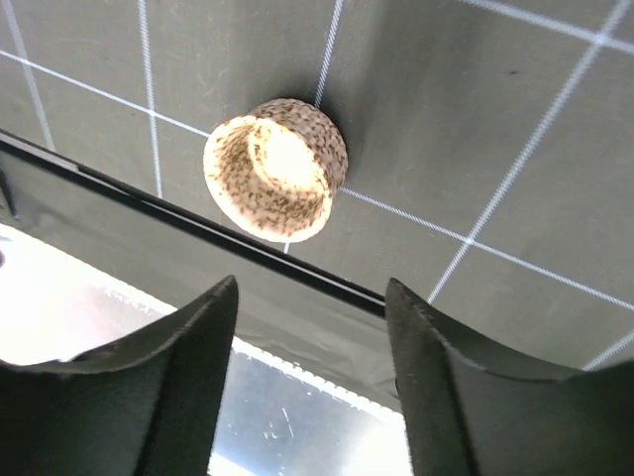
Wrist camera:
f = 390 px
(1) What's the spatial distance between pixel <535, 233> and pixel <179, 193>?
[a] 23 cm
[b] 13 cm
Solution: a
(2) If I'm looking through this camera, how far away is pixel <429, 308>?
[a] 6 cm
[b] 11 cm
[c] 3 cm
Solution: b
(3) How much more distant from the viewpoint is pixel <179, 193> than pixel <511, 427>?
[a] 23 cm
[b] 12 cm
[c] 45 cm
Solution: a
